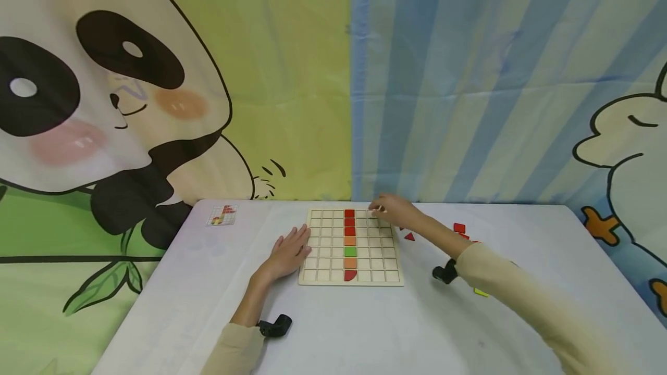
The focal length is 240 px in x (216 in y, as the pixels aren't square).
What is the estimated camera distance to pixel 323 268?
0.528m

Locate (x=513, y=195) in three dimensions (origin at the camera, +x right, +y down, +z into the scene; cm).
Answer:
(47.2, 2.2, 65.1)

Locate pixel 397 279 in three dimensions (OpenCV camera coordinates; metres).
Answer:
(0.128, 0.212, 0.507)

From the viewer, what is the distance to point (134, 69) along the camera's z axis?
0.430 meters

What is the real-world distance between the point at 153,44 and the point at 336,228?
51.2cm

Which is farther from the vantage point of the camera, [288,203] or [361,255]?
[288,203]

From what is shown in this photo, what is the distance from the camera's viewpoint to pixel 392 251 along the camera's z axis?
552mm

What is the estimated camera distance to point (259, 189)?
64.8cm

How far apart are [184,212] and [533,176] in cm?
89.7

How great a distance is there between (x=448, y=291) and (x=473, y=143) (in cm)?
34.3

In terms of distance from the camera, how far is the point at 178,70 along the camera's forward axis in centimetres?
41.7

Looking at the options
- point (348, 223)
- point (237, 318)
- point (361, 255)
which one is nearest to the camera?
point (237, 318)

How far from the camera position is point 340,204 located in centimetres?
65.5

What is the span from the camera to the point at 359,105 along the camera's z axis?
44.0 cm

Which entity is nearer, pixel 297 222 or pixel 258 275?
pixel 258 275

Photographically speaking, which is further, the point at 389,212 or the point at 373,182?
the point at 373,182

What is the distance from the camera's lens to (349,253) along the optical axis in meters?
0.547

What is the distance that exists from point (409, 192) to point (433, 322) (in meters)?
0.314

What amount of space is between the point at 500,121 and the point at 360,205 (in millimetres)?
368

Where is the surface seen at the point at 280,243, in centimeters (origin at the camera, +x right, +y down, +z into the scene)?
(-12.8, 14.4, 56.6)

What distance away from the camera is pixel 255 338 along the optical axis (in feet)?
1.304

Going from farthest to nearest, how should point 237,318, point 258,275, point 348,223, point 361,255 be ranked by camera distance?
point 348,223 → point 361,255 → point 258,275 → point 237,318

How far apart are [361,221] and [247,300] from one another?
1.030ft
